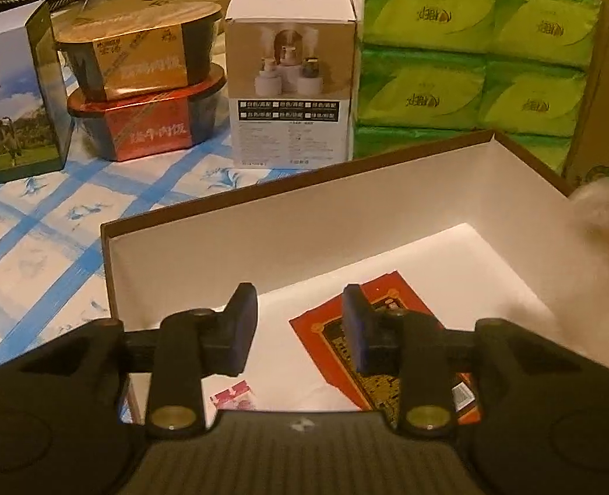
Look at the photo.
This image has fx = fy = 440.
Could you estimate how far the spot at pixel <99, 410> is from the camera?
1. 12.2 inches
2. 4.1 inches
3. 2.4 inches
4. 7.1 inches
3
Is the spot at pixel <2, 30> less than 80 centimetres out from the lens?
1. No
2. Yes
2
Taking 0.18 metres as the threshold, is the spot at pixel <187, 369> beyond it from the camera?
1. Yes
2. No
2
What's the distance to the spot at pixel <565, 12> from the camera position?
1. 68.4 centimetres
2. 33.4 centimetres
2
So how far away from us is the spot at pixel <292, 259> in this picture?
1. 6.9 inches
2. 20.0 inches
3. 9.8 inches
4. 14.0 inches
4
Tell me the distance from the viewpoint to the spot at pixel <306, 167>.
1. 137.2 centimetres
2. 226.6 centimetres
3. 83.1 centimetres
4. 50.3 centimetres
4
